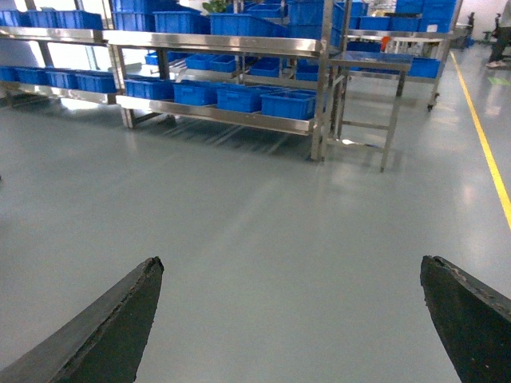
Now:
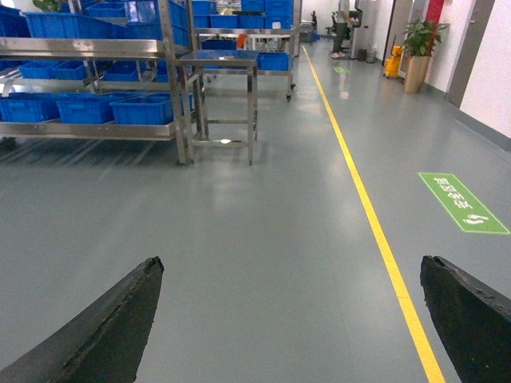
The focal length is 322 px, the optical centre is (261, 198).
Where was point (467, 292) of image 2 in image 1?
on the gripper
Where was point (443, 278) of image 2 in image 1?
on the gripper
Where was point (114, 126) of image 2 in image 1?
[260, 116]
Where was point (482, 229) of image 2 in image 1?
out of view
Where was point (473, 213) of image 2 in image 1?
out of view
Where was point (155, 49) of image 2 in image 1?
[313, 48]
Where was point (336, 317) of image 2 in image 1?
hidden
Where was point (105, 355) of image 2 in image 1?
on the gripper
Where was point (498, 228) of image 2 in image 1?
out of view
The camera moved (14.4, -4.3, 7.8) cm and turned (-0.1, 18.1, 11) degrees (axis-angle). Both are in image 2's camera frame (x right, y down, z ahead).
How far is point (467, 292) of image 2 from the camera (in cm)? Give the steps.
Match in image 1: it moves with the camera, so can't triangulate
Estimated depth ≈ 8.2 cm
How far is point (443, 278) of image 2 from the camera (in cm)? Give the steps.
Match in image 1: it moves with the camera, so can't triangulate
Estimated depth ≈ 9.0 cm
